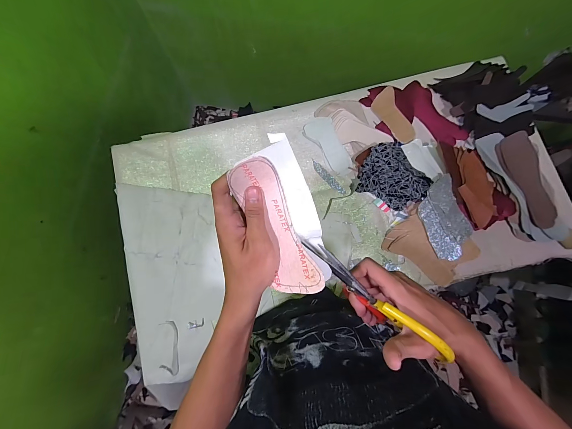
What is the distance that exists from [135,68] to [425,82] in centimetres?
104.2

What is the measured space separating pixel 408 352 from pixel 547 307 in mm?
1378

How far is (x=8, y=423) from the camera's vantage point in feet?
2.376

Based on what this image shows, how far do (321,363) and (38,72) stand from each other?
3.013ft

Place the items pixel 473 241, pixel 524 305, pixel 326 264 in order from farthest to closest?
1. pixel 524 305
2. pixel 473 241
3. pixel 326 264

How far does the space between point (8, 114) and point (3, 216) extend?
0.803 feet

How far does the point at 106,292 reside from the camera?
3.341 ft

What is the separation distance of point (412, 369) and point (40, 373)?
110.1 cm

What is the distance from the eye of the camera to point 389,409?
23.3cm

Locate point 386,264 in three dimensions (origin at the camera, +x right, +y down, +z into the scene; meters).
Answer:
(0.270, 0.135, 0.690)

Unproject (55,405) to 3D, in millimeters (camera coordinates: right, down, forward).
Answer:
(-780, 646, 869)

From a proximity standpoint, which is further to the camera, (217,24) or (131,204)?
(217,24)

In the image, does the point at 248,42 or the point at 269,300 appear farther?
the point at 248,42

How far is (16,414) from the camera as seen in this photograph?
29.37 inches

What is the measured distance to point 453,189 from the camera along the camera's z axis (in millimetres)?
668

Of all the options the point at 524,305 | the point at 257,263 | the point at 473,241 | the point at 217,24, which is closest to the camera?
the point at 257,263

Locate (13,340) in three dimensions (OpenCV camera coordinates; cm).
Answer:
(-76.7, 35.5, 72.1)

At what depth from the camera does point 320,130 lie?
741 mm

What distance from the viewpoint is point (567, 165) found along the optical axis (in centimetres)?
96.4

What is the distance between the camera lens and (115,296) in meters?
1.074

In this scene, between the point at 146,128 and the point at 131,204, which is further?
the point at 146,128

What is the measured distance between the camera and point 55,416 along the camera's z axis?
0.868 m

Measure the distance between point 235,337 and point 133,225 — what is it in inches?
21.74
